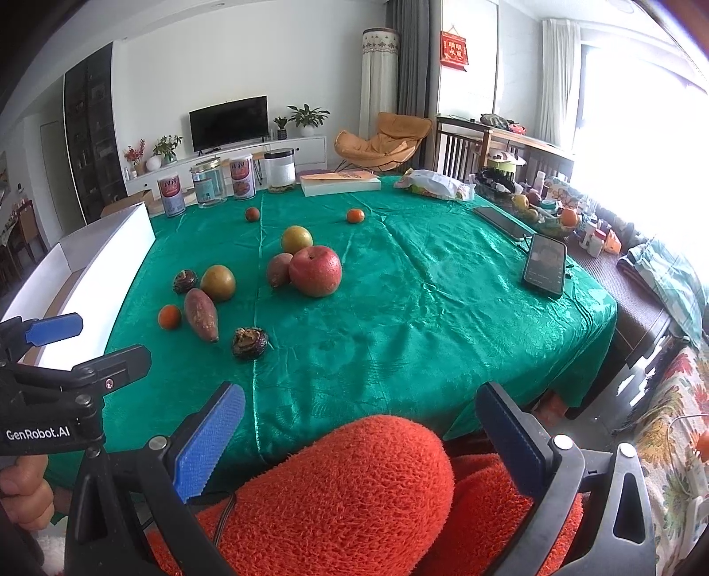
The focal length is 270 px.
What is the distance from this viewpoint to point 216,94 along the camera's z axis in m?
1.958

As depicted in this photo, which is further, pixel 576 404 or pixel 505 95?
pixel 505 95

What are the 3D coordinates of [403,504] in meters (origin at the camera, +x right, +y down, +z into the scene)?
(0.027, 0.121, 0.131)

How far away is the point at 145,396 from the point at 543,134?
12.630 feet

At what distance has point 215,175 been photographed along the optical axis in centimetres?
59.7

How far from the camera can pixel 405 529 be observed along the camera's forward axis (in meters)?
0.120

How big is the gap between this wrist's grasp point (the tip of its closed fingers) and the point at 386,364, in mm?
150

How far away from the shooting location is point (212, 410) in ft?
0.276

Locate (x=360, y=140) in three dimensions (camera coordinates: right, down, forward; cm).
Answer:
(1.4, -144.7, 210.2)

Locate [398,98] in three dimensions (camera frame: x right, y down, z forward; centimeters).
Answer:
(41.9, -220.5, 228.3)

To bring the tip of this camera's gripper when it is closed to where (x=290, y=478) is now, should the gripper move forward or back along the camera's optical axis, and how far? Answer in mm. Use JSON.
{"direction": "forward", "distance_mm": 19}

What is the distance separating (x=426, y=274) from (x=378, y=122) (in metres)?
2.601

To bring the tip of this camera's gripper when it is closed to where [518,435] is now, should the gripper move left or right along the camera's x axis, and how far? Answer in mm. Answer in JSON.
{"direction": "right", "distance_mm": 51}

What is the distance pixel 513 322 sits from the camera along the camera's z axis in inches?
12.72

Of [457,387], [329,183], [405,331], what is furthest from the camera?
[329,183]

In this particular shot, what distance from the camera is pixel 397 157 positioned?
1.849 metres

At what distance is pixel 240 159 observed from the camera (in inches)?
23.09

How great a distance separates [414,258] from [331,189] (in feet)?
1.199

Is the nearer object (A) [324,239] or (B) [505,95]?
(A) [324,239]

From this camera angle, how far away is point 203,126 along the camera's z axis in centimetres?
211.7

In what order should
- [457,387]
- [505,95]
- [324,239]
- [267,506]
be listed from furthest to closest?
[505,95] > [324,239] > [457,387] > [267,506]

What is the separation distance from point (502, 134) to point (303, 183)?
188.6 cm

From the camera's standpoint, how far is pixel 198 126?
2096 mm

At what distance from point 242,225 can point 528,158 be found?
138.02 inches

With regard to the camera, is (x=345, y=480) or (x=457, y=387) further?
(x=457, y=387)

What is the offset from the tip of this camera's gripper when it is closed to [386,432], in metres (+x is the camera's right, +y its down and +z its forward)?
(0.018, 0.055, 0.050)

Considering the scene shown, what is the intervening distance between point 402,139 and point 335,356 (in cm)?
245.4
